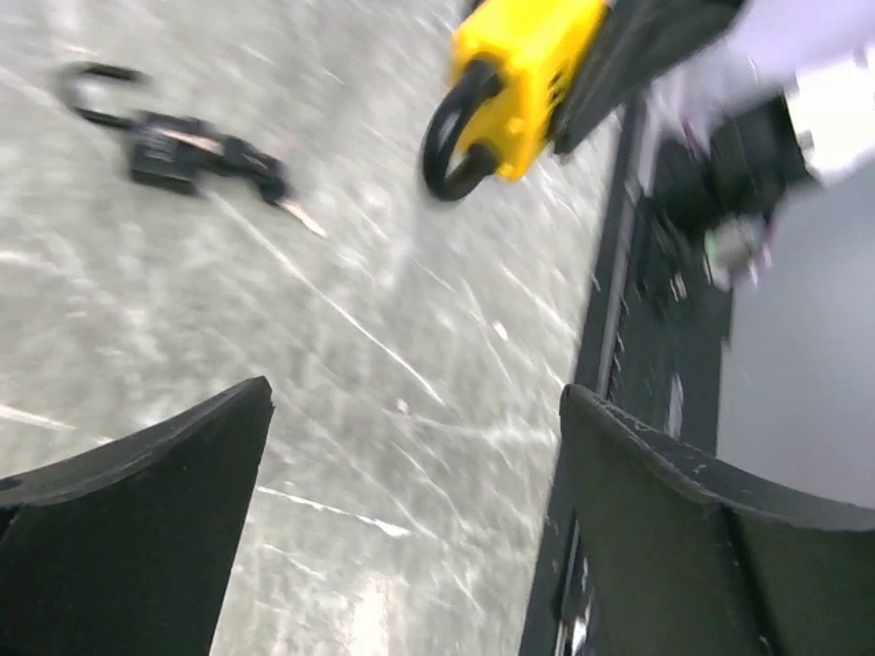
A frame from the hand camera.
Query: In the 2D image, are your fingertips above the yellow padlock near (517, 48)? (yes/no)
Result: no
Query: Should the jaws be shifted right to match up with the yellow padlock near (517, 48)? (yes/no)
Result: yes
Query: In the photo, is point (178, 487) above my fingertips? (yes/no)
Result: no
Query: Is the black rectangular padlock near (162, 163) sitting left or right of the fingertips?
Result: left
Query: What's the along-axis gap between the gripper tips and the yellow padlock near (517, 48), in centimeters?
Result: roughly 4.7 centimeters
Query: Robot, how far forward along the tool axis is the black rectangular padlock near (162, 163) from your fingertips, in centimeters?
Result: roughly 23.8 centimeters
